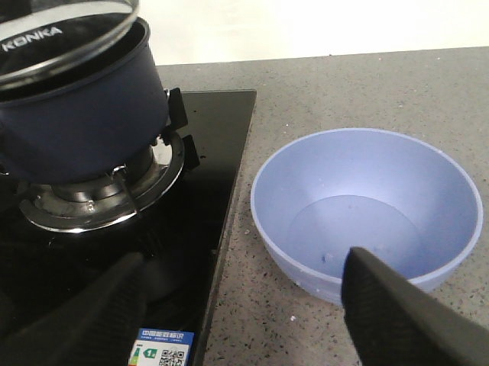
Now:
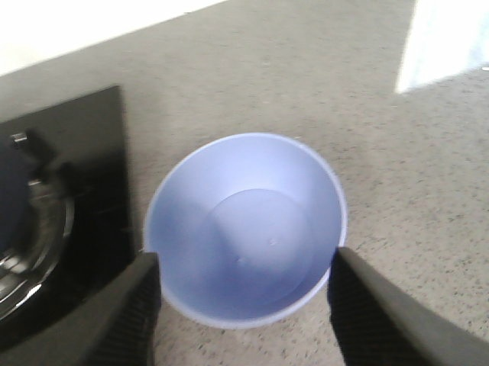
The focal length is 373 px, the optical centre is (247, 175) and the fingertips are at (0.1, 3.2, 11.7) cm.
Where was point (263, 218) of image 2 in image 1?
[367, 225]
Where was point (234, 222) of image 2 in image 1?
[335, 220]
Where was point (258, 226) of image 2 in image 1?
[360, 231]
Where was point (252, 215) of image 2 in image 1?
[355, 219]
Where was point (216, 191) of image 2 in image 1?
[324, 185]
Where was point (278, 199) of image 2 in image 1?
[389, 212]
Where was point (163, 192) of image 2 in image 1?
[273, 163]
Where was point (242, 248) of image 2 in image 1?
[337, 246]
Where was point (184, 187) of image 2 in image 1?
[294, 168]
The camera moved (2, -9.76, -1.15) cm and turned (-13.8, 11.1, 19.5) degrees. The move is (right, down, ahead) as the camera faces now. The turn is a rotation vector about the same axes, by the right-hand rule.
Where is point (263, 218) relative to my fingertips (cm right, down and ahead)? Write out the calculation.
Same point in image 1: (367, 225)
Lens distortion: small
Corrected for the turn = (367, 225) rotated by (13.8, -11.1, -19.5) degrees = (287, 106)
Parallax in y = 106 − 218 = -112 px
Pixels from centre = 106 − 175 = -69 px
Depth = (focal length × move down − pixels from centre × move ahead) ÷ parallax = (373 × (-9.76) − (-69) × (-1.15)) ÷ (-112) = (-3640.48 − 79.35) ÷ (-112) = -3719.83 ÷ (-112) = 33.2 cm
Right of the camera = (x − centre x) × depth ÷ focal length = (263 − 247) × 33.2 ÷ 373 = 1.4 cm
Down from the camera = (y − centre y) × depth ÷ focal length = (218 − 175) × 33.2 ÷ 373 = 3.8 cm
Offset = (right, down, depth) − fingertips = (1.4, 3.8, 33.2) − (0.1, 3.2, 11.7) = (1.3, 0.6, 21.5) cm
Would the fingertips close on that exact spot? no
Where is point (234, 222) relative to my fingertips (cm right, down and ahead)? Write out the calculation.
Same point in image 1: (335, 220)
Lens distortion: small
Corrected for the turn = (335, 220) rotated by (13.8, -11.1, -19.5) degrees = (257, 112)
Parallax in y = 112 − 222 = -110 px
Pixels from centre = 112 − 175 = -63 px
Depth = (focal length × move down − pixels from centre × move ahead) ÷ parallax = (373 × (-9.76) − (-63) × (-1.15)) ÷ (-110) = (-3640.48 − 72.45) ÷ (-110) = -3712.93 ÷ (-110) = 33.8 cm
Right of the camera = (x − centre x) × depth ÷ focal length = (234 − 247) × 33.8 ÷ 373 = -1.2 cm
Down from the camera = (y − centre y) × depth ÷ focal length = (222 − 175) × 33.8 ÷ 373 = 4.3 cm
Offset = (right, down, depth) − fingertips = (-1.2, 4.3, 33.8) − (0.1, 3.2, 11.7) = (-1.3, 1.1, 22.1) cm
Would the fingertips close on that exact spot? no
